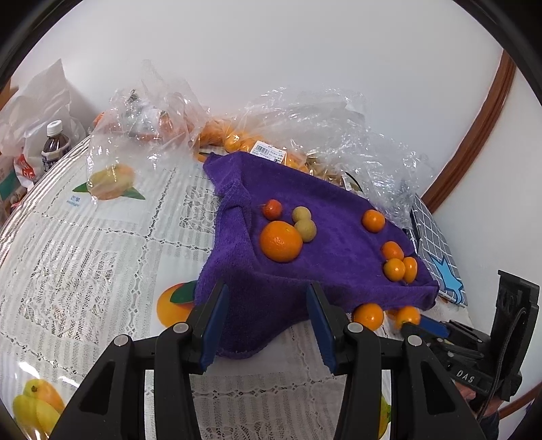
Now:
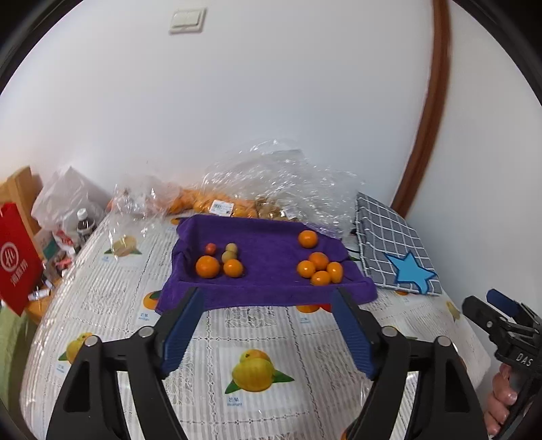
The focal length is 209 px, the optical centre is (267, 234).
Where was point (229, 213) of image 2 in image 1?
[277, 163]
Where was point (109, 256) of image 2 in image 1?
[82, 196]
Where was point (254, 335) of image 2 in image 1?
hidden
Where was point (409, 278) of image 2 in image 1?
[450, 285]
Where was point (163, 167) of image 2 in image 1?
[188, 83]
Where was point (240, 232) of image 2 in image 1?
[296, 192]
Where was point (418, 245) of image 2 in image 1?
[448, 252]
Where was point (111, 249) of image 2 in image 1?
[87, 184]
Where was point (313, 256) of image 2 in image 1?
[389, 245]
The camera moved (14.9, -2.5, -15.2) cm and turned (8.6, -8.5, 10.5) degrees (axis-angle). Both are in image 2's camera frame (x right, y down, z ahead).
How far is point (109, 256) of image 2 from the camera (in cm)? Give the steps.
Same point in image 1: (82, 196)
Lens distortion: too large to triangulate
Estimated depth ~ 32.9 cm
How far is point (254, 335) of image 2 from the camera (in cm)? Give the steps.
Same point in image 1: hidden, so can't triangulate
Estimated depth ~ 27.3 cm
